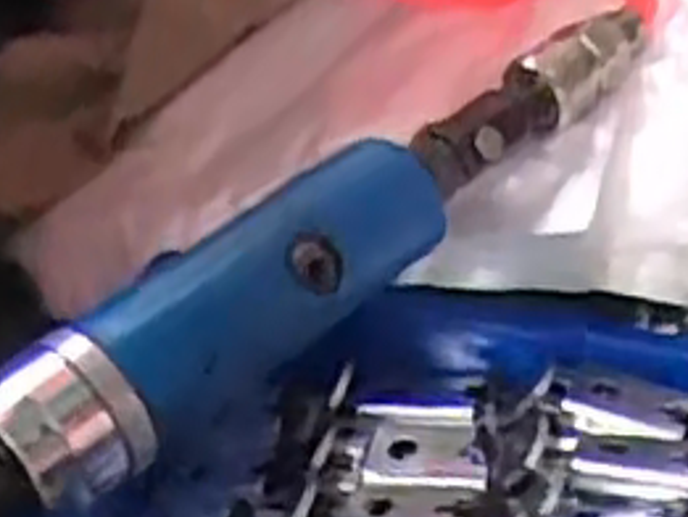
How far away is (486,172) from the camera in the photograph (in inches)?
15.90

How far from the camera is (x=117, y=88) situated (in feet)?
1.734

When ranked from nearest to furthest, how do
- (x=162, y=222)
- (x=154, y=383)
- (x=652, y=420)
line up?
(x=154, y=383)
(x=652, y=420)
(x=162, y=222)

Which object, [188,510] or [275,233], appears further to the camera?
[188,510]

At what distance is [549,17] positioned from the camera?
49.6 centimetres

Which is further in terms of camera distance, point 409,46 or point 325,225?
point 409,46

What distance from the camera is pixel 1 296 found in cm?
52.3

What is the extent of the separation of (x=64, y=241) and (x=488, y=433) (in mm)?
168

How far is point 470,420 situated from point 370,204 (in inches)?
3.03

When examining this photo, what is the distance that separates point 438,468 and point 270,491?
0.164 ft

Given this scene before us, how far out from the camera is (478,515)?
1.275 ft

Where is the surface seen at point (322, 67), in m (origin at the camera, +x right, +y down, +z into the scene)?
(-0.007, -0.061, 0.492)

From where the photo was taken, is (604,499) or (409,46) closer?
(604,499)

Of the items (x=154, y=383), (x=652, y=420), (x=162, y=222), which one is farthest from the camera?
(x=162, y=222)

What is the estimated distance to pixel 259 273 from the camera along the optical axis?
355 mm

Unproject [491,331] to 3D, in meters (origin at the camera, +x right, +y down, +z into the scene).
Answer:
(0.043, 0.021, 0.437)

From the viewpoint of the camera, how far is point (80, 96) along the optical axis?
52.8 centimetres

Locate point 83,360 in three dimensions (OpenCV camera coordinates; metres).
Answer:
(-0.056, 0.022, 0.334)

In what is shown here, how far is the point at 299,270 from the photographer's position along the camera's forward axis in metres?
0.360

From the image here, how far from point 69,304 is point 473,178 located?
163mm

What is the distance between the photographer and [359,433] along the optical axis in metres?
0.428

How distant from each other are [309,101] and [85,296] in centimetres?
9.6

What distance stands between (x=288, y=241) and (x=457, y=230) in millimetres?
62
